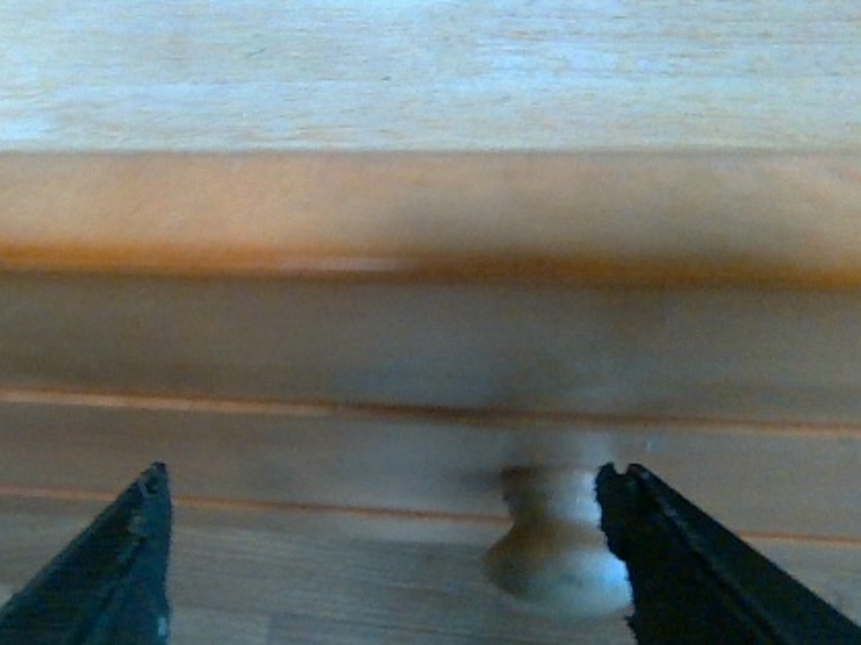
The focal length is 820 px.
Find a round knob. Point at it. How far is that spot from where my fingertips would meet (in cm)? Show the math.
Where the fingertips would meet: at (379, 485), depth ≈ 10.0 cm
Round knob: at (557, 547), depth ≈ 10.8 cm
Forward = object depth − fingertip depth = 10.8 − 10.0 = 0.8 cm
Right of the fingertips ≈ 2.4 cm
Down from the fingertips ≈ 1.0 cm
Distance = √(forward² + right² + down²) = √(0.8² + 2.4² + 1.0²) = 2.7 cm
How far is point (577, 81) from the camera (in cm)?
20.5
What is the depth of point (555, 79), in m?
0.21
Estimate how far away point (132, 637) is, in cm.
8.3
